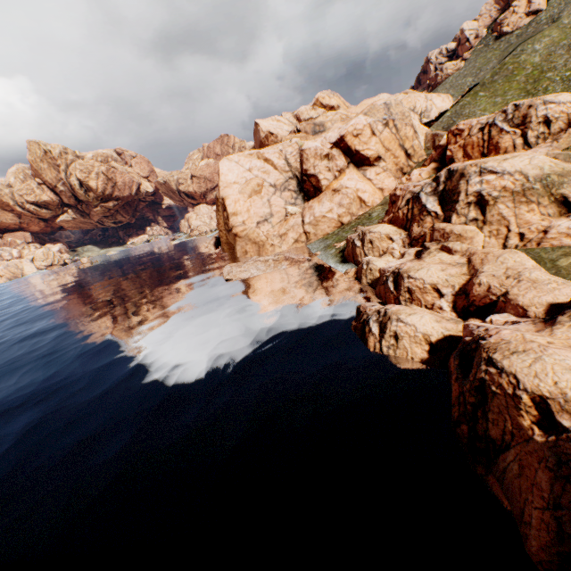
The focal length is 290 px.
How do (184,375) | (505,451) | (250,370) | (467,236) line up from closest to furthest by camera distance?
(505,451), (250,370), (184,375), (467,236)

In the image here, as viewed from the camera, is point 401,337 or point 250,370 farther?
point 250,370

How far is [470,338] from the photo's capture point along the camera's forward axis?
1331 centimetres

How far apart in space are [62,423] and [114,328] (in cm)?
1599

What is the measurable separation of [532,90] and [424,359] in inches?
2984

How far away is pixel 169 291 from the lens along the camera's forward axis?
1705 inches

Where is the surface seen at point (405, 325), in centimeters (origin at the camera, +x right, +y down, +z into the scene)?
(735, 243, 1748)

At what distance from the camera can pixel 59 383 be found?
23.4 meters

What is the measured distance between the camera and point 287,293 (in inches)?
1241

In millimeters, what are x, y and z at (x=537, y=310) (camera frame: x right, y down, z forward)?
(12497, 1217, 14156)

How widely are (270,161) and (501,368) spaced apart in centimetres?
6024

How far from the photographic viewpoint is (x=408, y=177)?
55.4 meters

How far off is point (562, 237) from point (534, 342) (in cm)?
1555

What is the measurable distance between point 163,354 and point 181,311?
9774 millimetres

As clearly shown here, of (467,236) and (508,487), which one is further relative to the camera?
(467,236)

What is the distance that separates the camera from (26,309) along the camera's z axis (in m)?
53.0

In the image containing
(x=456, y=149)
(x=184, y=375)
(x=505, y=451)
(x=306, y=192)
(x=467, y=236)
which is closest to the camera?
(x=505, y=451)

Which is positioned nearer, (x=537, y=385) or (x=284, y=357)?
(x=537, y=385)

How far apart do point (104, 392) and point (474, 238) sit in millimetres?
31158

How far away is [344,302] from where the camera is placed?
86.0ft

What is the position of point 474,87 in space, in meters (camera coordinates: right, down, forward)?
(47.13, -49.36, 71.31)

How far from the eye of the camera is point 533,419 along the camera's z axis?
9.15 m

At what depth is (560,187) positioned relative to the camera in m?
21.6
